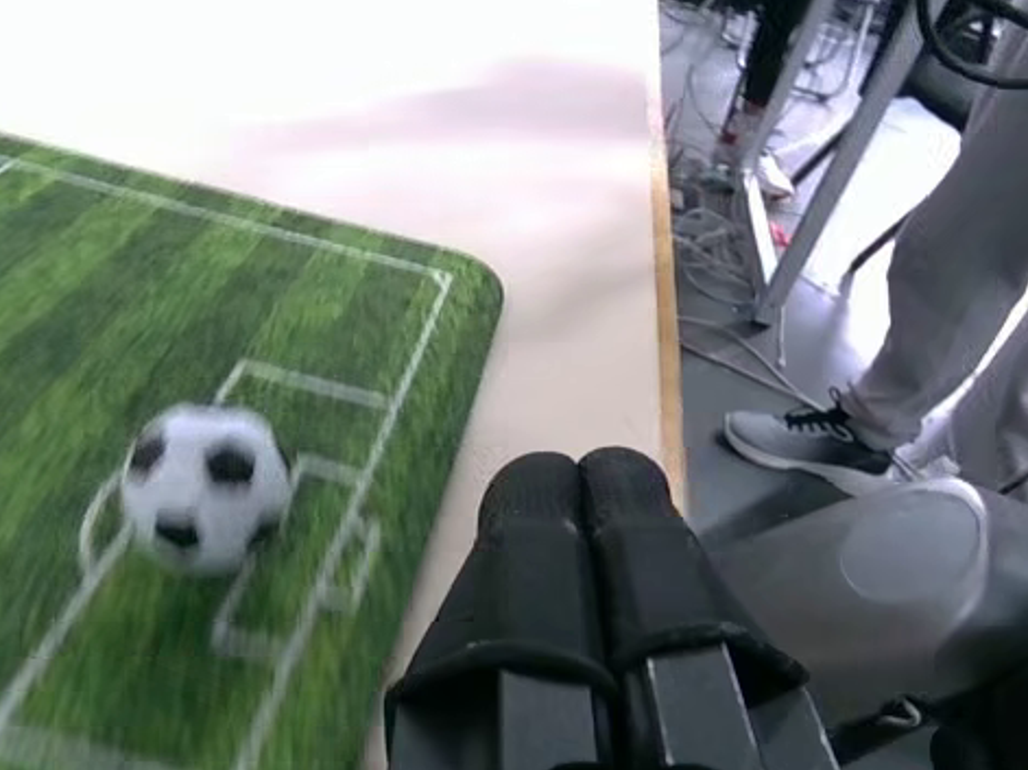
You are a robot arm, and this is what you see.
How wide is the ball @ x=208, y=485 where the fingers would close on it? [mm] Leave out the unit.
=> 23
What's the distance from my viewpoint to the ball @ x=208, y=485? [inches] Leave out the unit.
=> 4.8
